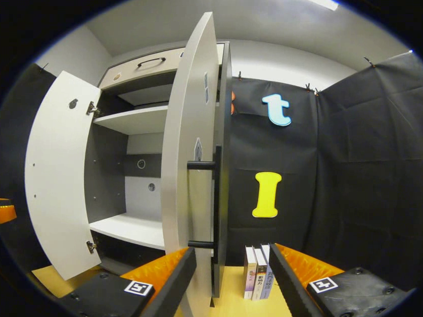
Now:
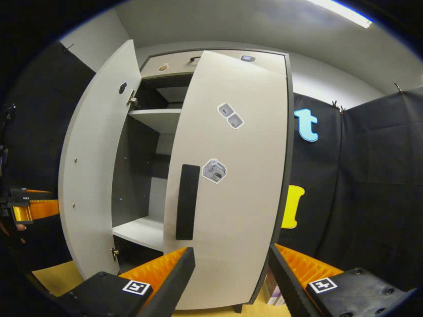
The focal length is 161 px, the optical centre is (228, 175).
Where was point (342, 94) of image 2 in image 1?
[316, 76]
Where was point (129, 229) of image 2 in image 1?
[107, 226]
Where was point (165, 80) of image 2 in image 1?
[123, 87]
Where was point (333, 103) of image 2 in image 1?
[307, 86]
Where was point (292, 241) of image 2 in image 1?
[276, 231]
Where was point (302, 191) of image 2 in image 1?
[278, 177]
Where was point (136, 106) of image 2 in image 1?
[99, 114]
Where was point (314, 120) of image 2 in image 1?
[285, 104]
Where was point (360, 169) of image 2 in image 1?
[340, 149]
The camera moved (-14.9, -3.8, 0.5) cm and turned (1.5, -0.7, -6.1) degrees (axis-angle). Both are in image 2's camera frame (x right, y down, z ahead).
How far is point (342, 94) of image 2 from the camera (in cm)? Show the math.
In image 1: (316, 76)
Lens distortion: too large to triangulate
Depth ≈ 104.3 cm
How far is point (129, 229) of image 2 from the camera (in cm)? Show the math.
In image 1: (107, 226)
Lens distortion: too large to triangulate
Depth ≈ 45.7 cm
